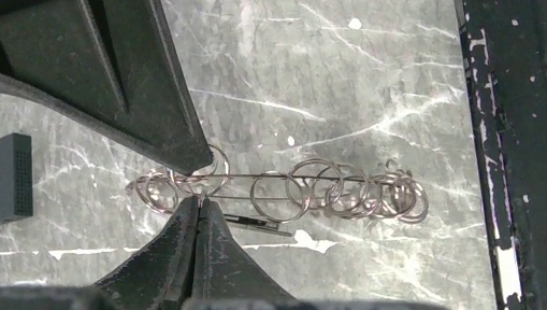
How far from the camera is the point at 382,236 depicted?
1.137ft

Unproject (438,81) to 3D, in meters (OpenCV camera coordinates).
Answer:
(0.118, -0.053, 0.347)

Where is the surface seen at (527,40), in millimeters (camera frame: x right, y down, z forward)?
(167, -76, 325)

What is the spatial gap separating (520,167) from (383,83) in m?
0.109

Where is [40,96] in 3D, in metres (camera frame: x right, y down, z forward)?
(-0.077, -0.019, 0.146)

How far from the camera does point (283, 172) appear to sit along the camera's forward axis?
387mm

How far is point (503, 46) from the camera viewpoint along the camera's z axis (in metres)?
0.331

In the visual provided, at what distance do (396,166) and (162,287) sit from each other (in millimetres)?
294

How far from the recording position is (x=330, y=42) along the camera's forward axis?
387 millimetres

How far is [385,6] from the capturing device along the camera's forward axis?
373mm

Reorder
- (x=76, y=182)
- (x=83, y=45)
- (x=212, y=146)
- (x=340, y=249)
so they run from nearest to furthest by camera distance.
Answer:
(x=83, y=45)
(x=340, y=249)
(x=212, y=146)
(x=76, y=182)

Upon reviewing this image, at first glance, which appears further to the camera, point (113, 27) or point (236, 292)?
point (113, 27)

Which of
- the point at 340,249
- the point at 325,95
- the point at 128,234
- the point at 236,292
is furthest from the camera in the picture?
the point at 128,234

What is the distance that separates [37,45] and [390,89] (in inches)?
10.67

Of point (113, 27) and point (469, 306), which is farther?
point (469, 306)

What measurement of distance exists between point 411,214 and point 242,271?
0.274 metres

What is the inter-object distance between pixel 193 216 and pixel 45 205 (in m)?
0.458

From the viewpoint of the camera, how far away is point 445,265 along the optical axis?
0.326 meters

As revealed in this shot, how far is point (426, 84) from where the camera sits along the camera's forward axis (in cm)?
35.0

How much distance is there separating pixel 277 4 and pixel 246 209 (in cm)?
18.2

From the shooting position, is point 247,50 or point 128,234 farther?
point 128,234

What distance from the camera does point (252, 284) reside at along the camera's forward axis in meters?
0.081

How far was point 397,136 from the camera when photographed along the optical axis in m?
0.353
